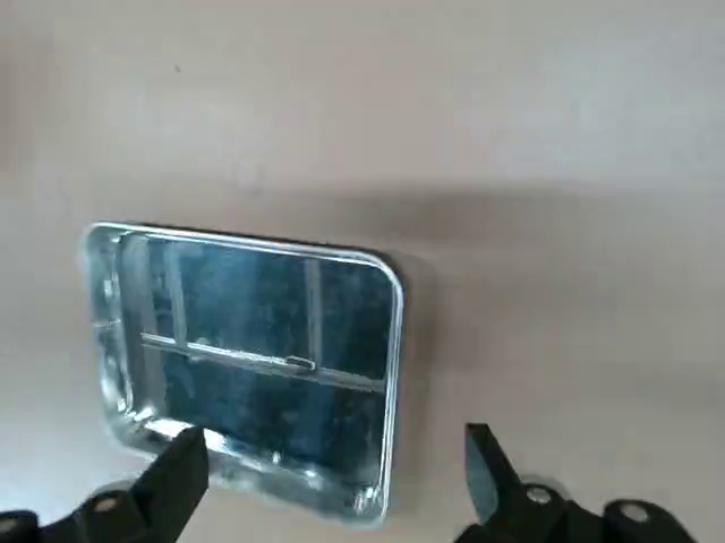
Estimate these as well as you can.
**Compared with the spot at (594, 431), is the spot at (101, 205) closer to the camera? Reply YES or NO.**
NO.

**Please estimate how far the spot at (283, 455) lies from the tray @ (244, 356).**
86 millimeters.

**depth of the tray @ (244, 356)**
337 millimeters.

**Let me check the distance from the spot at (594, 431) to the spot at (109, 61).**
419 millimeters.

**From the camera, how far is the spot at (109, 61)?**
324 millimeters.

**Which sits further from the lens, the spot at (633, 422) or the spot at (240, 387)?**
The spot at (240, 387).

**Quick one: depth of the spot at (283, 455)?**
348 millimeters.

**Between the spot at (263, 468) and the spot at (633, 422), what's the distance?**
267 millimeters.

